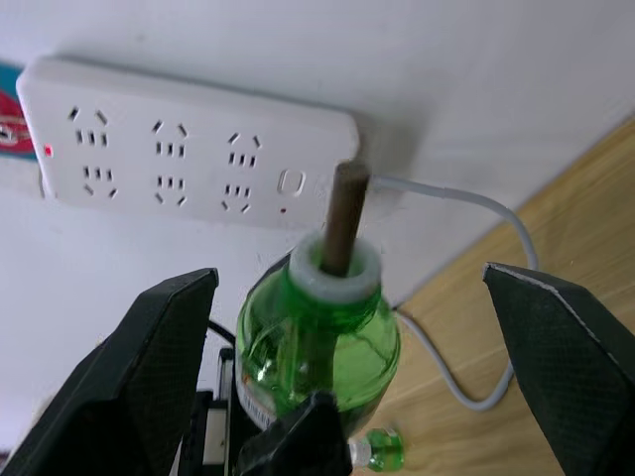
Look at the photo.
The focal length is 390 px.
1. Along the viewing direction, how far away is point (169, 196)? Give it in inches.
About 10.3 in.
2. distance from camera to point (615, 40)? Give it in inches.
About 8.5 in.
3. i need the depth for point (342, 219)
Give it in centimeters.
About 8.0 cm.
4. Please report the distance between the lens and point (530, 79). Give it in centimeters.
About 23.6 cm.
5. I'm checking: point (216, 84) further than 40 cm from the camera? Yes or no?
No.
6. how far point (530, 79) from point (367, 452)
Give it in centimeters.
About 40.9 cm.
